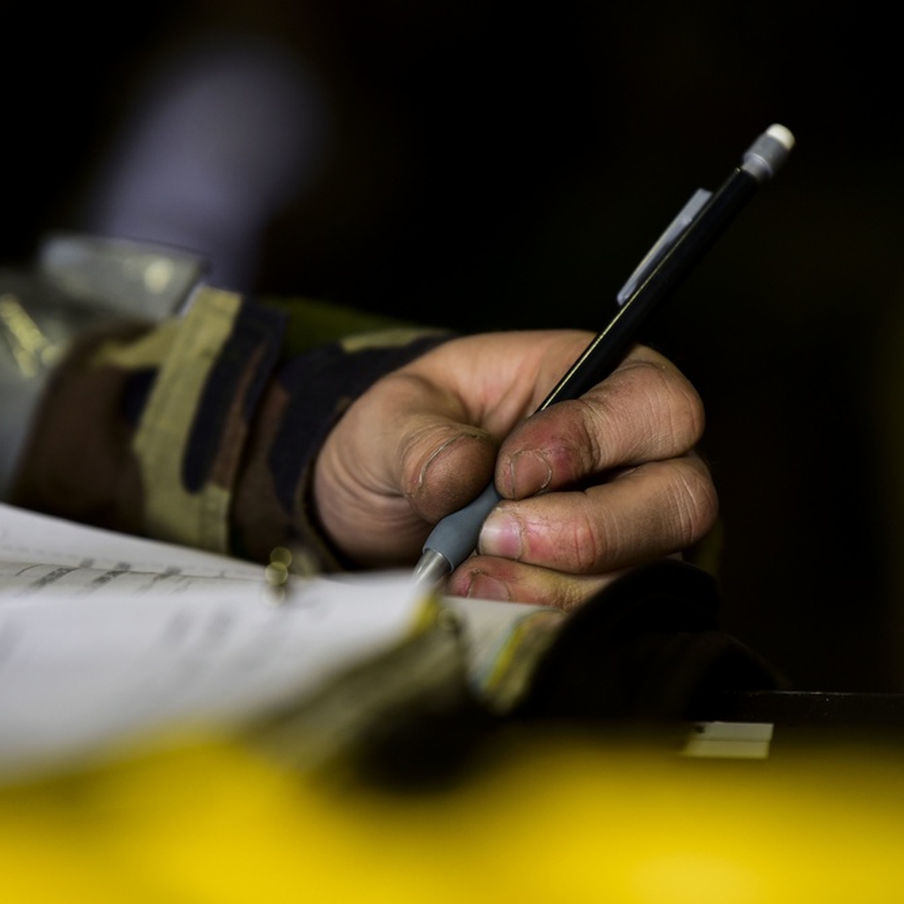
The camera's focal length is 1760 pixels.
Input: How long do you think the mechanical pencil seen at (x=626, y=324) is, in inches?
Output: Probably 5.2 inches.
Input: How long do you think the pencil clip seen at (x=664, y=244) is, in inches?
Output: Probably 1.3 inches.
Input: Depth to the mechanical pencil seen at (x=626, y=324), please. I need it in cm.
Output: The depth is 40.2 centimetres.
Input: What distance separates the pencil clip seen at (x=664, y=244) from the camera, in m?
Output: Maybe 0.410 metres.
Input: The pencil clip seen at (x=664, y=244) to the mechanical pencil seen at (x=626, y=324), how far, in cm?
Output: My estimate is 2.3 centimetres.
